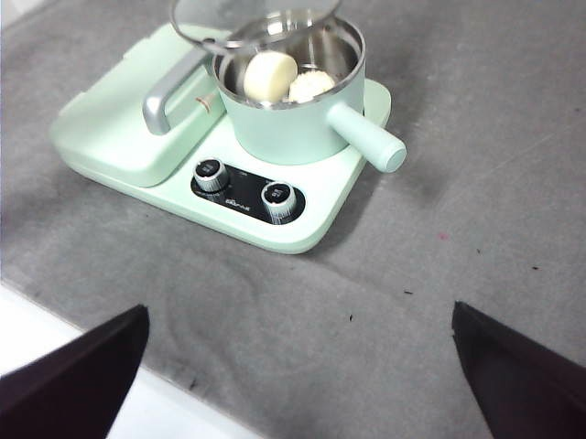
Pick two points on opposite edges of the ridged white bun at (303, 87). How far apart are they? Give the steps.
Real size ≈ 4.6 cm
Endpoints: (289, 96), (328, 74)
Size in the image = √((328 - 289)² + (96 - 74)²) = 45 px
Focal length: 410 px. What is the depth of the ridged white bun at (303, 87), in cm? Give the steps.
Distance = focal length × real size / size in the image = 410 × 4.6 / 45 = 41.9 cm
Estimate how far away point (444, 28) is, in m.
0.643
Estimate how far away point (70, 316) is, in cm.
43.8
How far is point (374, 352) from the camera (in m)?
0.378
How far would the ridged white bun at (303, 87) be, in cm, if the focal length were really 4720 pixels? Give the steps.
Distance = focal length × real size / size in the image = 4720 × 4.6 / 45 = 482.5 cm
